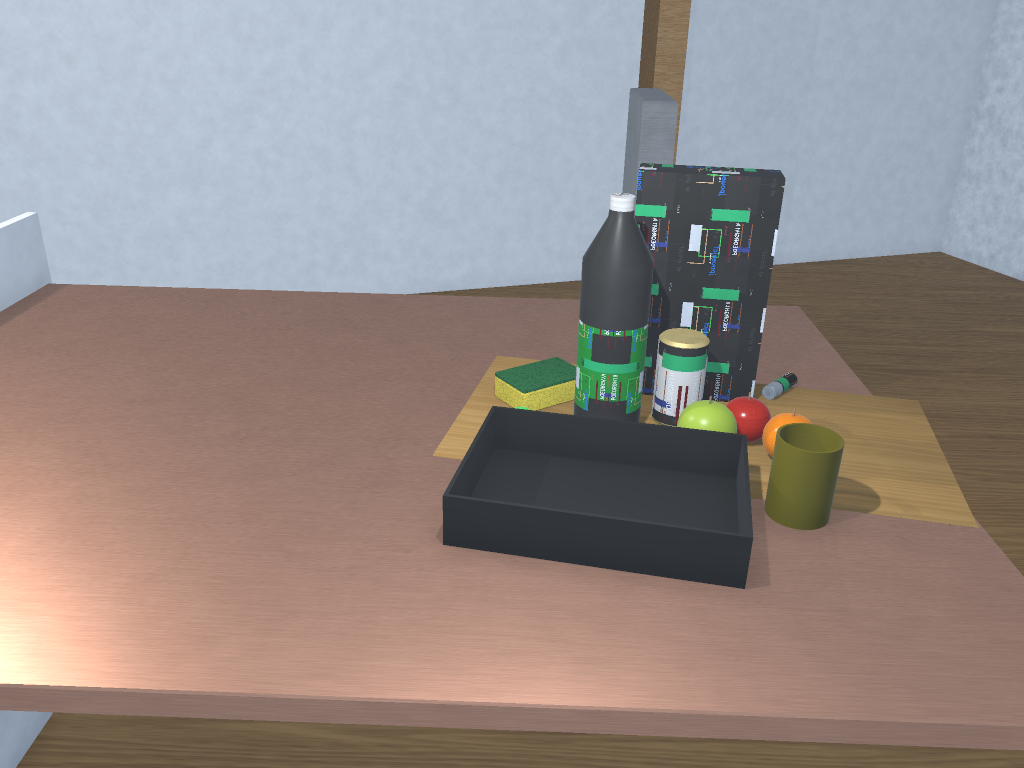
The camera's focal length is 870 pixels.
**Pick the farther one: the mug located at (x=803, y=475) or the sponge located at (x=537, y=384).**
I'd go with the sponge.

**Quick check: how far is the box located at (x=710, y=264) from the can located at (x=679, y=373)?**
Close to 160 mm.

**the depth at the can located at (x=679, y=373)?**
It's about 1129 mm away.

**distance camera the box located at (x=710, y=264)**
Roughly 1168 mm.

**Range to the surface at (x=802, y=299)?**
It's roughly 4249 mm from the lens.

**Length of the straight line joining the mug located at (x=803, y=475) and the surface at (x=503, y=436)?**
approx 363 mm

